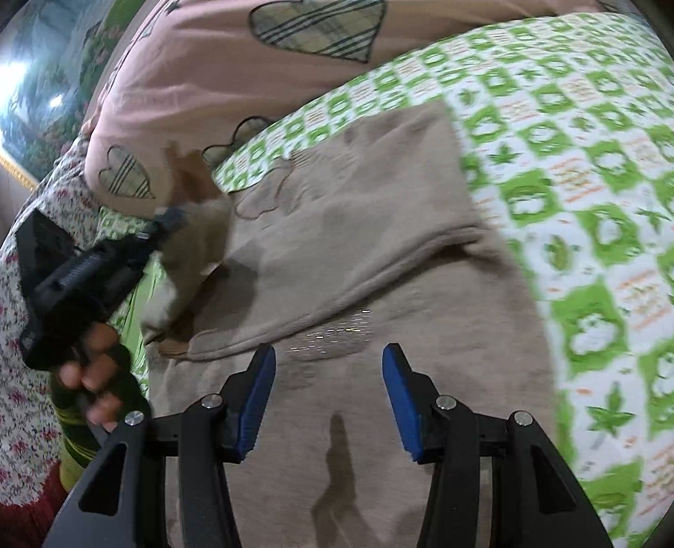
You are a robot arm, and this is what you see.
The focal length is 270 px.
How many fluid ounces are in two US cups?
Two US cups hold 16 fluid ounces.
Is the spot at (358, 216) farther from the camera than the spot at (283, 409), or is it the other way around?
the spot at (358, 216)
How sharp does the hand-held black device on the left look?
Blurry, as if moving
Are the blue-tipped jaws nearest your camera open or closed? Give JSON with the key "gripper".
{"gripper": "open"}
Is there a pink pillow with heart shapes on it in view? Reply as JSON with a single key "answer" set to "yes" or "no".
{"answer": "yes"}
